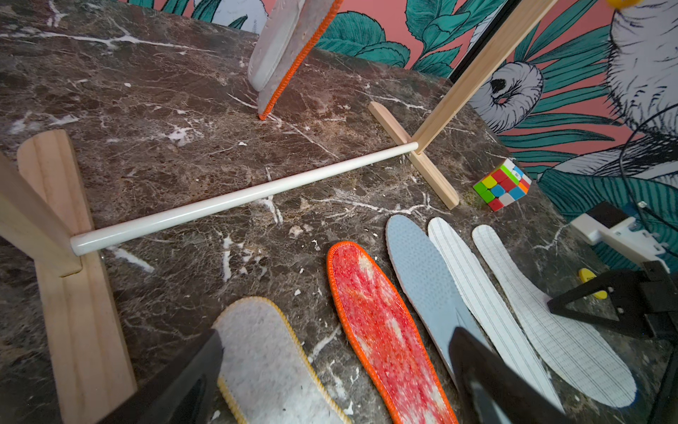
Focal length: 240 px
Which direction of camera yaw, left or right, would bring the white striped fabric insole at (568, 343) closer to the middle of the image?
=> Right.
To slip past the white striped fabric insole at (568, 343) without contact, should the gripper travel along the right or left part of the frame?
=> Left.
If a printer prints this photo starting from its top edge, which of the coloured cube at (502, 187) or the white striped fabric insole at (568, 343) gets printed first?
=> The coloured cube.
